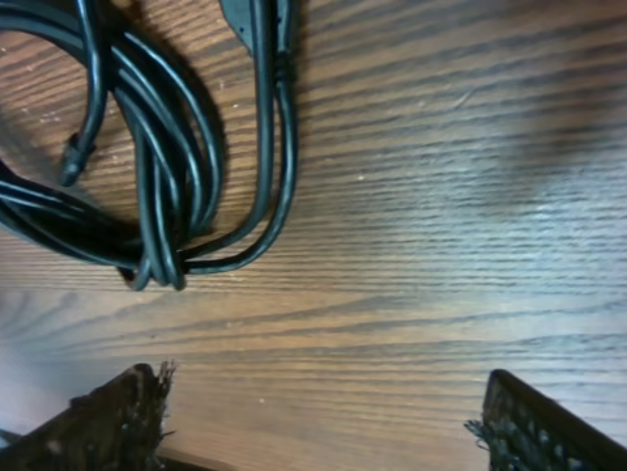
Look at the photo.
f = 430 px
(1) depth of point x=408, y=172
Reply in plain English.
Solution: Point x=408, y=172 sits about 112 mm away.
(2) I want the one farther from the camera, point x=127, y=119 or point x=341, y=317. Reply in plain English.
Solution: Point x=341, y=317 is farther.
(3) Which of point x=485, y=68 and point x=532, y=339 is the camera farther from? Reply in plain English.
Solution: Point x=532, y=339 is further.
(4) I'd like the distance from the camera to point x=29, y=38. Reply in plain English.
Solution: Depth: 132 mm.
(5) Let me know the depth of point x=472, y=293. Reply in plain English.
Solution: Point x=472, y=293 sits about 130 mm away.
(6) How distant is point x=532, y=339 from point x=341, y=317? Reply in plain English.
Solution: Around 66 mm, point to point.
